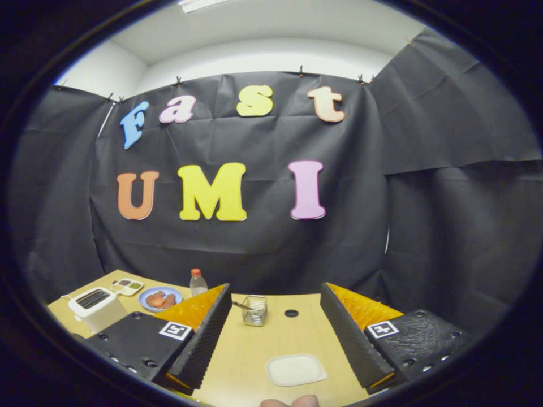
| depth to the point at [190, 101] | 84.7 cm |
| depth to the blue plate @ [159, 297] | 59.0 cm |
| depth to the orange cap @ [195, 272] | 53.3 cm |
